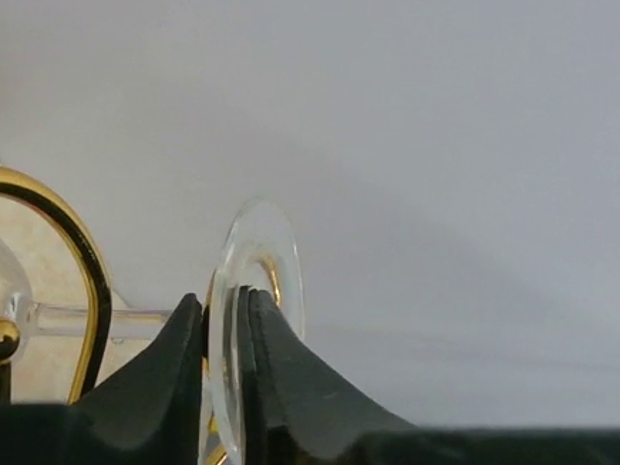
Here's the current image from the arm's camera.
In the real scene, point (441, 34) and point (477, 235) are separated by 8.7 inches, point to point.
Of the pair point (494, 378) and point (241, 202), the one farther out is point (494, 378).
The distance from the camera to point (425, 411) exceeds that to point (36, 127) by 18.0 inches.
In this image, the depth of point (468, 339) is roughly 28.7 inches.
In this image, the depth of point (477, 235) is roughly 22.0 inches.
Point (441, 34) lies at roughly 15.1 inches from the camera.
